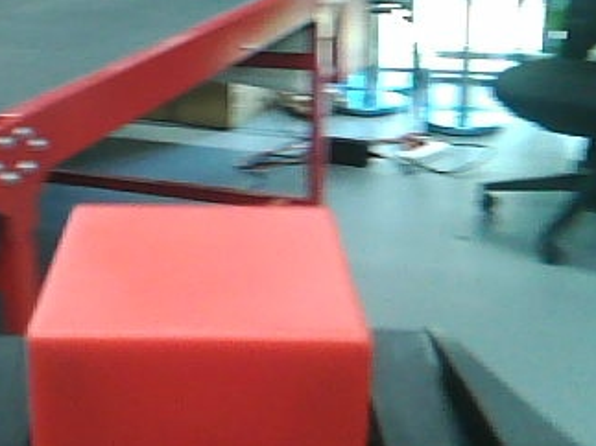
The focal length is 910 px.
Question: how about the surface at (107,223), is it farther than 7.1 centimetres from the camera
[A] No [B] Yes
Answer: [B]

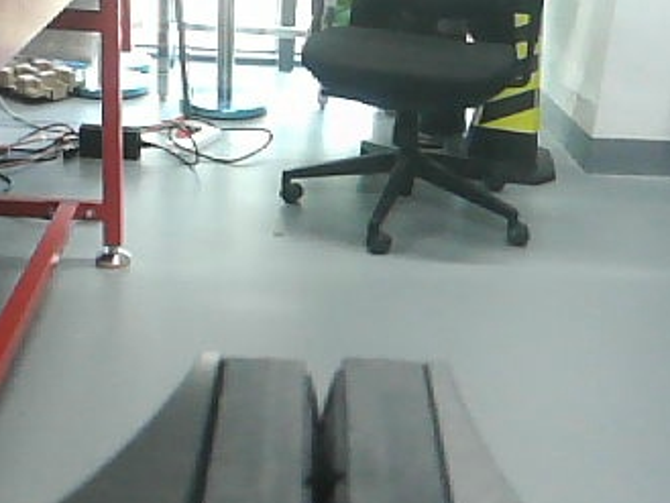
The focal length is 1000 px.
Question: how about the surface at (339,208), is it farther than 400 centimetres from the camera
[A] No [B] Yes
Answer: [A]

